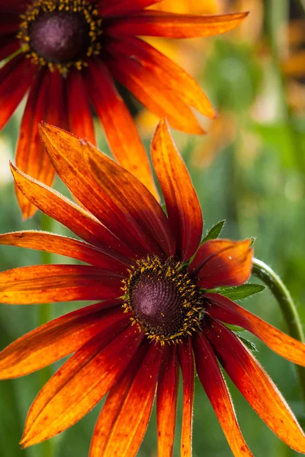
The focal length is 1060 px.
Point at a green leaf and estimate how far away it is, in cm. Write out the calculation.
Position in the image: (239, 291)
Endpoints: (208, 291), (264, 288)
Size in the image = sqrt((264 - 208)**2 + (291 - 288)**2) = 56 px
Actual size ~ 1.3 cm
Depth = focal length * actual size / size in the image = 1060 * 1.3 / 56 = 24.6 cm
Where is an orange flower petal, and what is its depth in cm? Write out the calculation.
Position in the image: (30, 134)
Endpoints: (24, 218), (49, 71)
Size in the image = sqrt((49 - 24)**2 + (218 - 71)**2) = 149 px
Actual size ~ 3.9 cm
Depth = focal length * actual size / size in the image = 1060 * 3.9 / 149 = 27.7 cm
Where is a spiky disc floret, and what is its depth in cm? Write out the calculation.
Position in the image: (163, 299)
Endpoints: (137, 260), (187, 336)
Size in the image = sqrt((187 - 137)**2 + (336 - 260)**2) = 91 px
Actual size ~ 2.1 cm
Depth = focal length * actual size / size in the image = 1060 * 2.1 / 91 = 24.5 cm
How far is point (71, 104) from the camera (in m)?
0.283
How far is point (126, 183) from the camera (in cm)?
22.5
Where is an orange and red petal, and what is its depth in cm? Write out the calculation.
Position in the image: (174, 23)
Endpoints: (105, 27), (247, 14)
Size in the image = sqrt((247 - 105)**2 + (27 - 14)**2) = 143 px
Actual size ~ 3.4 cm
Depth = focal length * actual size / size in the image = 1060 * 3.4 / 143 = 25.2 cm
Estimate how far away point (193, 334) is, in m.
0.254
